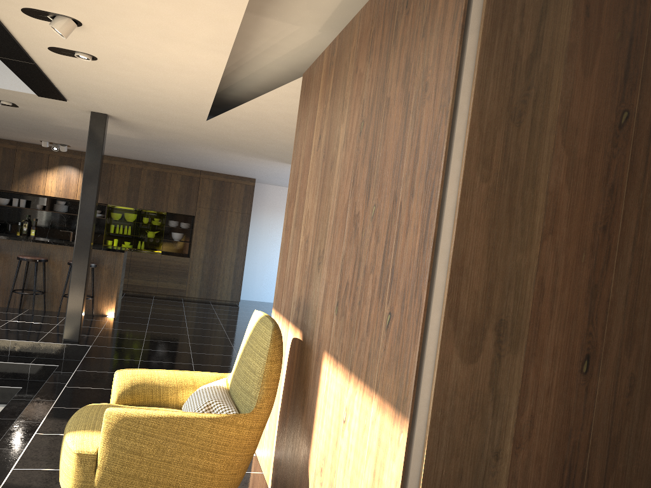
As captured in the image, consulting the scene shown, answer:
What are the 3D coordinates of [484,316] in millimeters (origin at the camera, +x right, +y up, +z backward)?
(497, -201, -1758)

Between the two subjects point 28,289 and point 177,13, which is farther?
point 28,289

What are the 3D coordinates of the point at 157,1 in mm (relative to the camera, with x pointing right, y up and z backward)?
(-900, 1339, -3016)

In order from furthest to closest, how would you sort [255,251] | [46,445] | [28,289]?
1. [255,251]
2. [28,289]
3. [46,445]

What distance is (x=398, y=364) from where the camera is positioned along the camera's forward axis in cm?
184

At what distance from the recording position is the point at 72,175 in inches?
433

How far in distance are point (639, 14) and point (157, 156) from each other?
368 inches

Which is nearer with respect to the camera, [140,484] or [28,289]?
[140,484]

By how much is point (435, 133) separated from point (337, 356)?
1.11 m

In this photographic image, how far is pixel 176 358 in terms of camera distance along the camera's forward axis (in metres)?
6.47

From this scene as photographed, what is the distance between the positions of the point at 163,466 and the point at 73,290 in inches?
182

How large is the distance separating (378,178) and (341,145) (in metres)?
0.64

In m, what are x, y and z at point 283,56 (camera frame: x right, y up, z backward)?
(-0.35, 1.61, -4.66)

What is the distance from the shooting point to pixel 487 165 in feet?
5.69

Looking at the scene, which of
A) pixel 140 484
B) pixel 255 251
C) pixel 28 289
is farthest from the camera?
pixel 255 251

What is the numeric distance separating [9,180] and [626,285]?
37.3ft

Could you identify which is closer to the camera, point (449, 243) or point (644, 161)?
point (449, 243)

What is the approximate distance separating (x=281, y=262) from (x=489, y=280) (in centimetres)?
230

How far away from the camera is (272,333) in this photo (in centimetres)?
278

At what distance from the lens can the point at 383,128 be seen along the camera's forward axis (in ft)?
7.40

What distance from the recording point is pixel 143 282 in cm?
1145

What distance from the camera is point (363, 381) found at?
6.97 ft

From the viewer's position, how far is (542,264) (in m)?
1.81
